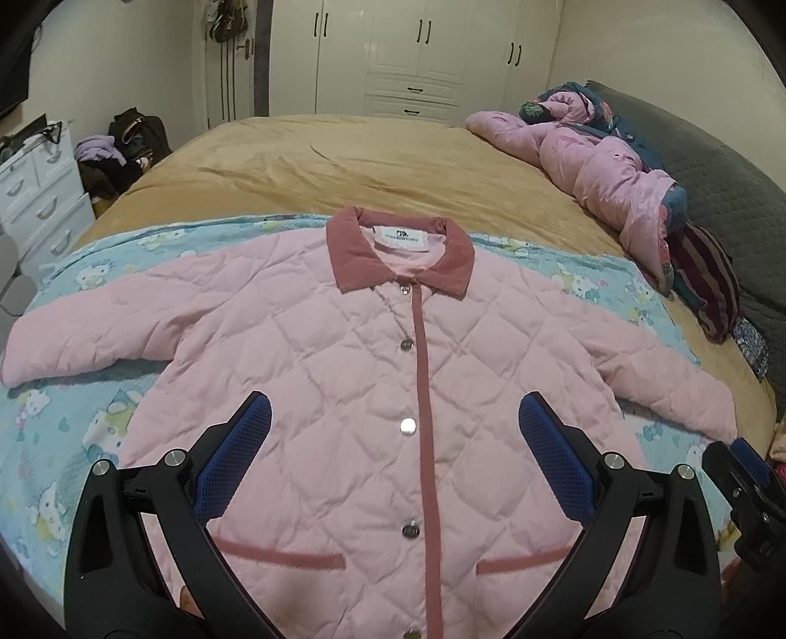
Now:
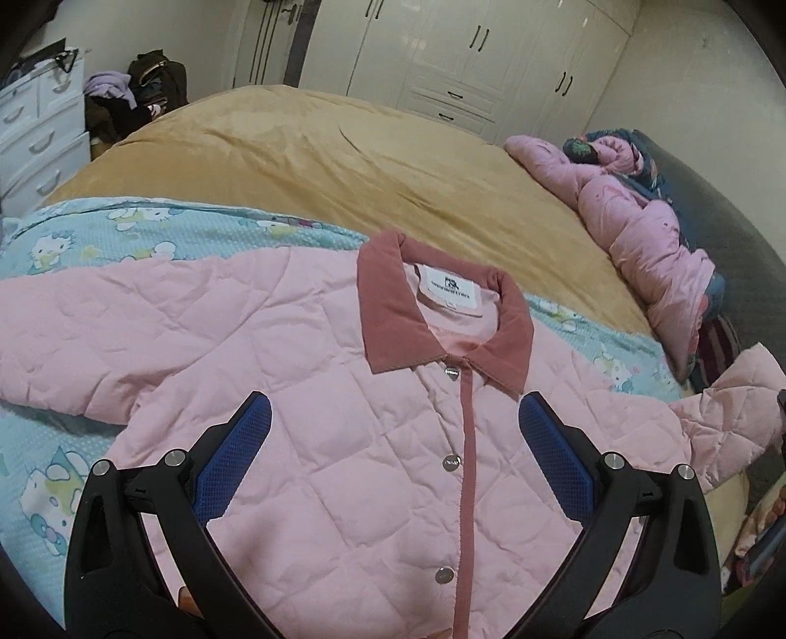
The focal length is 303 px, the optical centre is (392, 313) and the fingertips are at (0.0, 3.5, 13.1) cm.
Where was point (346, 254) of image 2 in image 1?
[319, 229]
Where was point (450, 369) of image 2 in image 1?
[403, 287]
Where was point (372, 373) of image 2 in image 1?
[341, 293]
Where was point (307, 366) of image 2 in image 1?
[297, 296]
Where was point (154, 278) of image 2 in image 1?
[186, 266]
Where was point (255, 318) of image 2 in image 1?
[259, 275]
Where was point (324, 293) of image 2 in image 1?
[304, 253]
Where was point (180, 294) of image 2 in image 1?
[206, 270]
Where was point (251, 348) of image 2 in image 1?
[258, 291]
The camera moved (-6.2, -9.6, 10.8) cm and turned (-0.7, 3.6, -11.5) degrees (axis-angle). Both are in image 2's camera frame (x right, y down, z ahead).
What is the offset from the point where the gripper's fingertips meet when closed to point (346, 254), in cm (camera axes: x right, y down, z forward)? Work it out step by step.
Match in image 1: (319, 229)
Lens distortion: too large to triangulate
Depth ≈ 34.2 cm
Right of the camera = (x - centre x) · depth / focal length = (346 - 392) · 34.2 / 303 = -5.2 cm
Down from the camera = (y - centre y) · depth / focal length = (254 - 313) · 34.2 / 303 = -6.7 cm
From the fingertips = (right, down, depth) - fingertips = (-5.2, -6.7, 34.2) - (0.0, 3.5, 13.1) = (-5.2, -10.2, 21.1) cm
Between the fingers? no
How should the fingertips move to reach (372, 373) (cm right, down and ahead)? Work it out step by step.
Match in image 1: (341, 293)
Lens distortion: small
With the camera's turn undone = (341, 293) rotated by (0.7, -3.6, 11.5) degrees = (327, 277)
Shift in y = 277 - 373 = -96 px
Pixels from centre = 277 - 313 = -36 px
Depth = (focal length · move down - pixels from centre · move ahead) / shift = (303 · (-9.6) - (-36) · 10.8) / (-96) = (-2908.8 - (-388.8)) / (-96) = -2520 / (-96) = 26.2 cm
Right of the camera = (x - centre x) · depth / focal length = (372 - 392) · 26.2 / 303 = -1.7 cm
Down from the camera = (y - centre y) · depth / focal length = (373 - 313) · 26.2 / 303 = 5.2 cm
From the fingertips = (right, down, depth) - fingertips = (-1.7, 5.2, 26.2) - (0.0, 3.5, 13.1) = (-1.7, 1.7, 13.1) cm
Between the fingers? no
